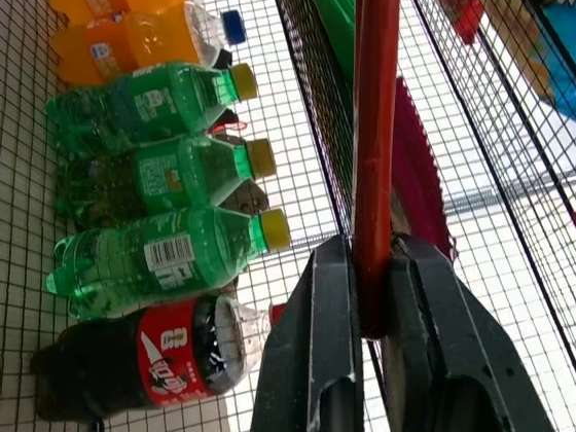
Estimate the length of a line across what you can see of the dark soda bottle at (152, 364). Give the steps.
Physical size ≈ 5.7 cm
Edges: (141, 310), (161, 405)
Size in the image = sqrt((161 - 141)^2 + (405 - 310)^2) = 97 px
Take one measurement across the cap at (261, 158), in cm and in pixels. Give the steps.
Physical size ≈ 3.0 cm
Edges: (257, 140), (266, 176)
Size in the image = sqrt((266 - 257)^2 + (176 - 140)^2) = 37 px
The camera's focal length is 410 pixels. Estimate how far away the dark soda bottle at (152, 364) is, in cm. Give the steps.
Distance from the camera = focal length * physical size / size in the image = 410 * 5.7 / 97 = 24.1 cm
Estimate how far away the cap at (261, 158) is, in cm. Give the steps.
Distance from the camera = focal length * physical size / size in the image = 410 * 3.0 / 37 = 33.2 cm
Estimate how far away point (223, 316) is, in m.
0.256
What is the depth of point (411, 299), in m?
0.071
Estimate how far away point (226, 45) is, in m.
0.392
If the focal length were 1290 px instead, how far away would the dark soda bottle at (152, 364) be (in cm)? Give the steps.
Distance from the camera = focal length * physical size / size in the image = 1290 * 5.7 / 97 = 75.8 cm
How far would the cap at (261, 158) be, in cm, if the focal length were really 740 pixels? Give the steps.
Distance from the camera = focal length * physical size / size in the image = 740 * 3.0 / 37 = 60.0 cm
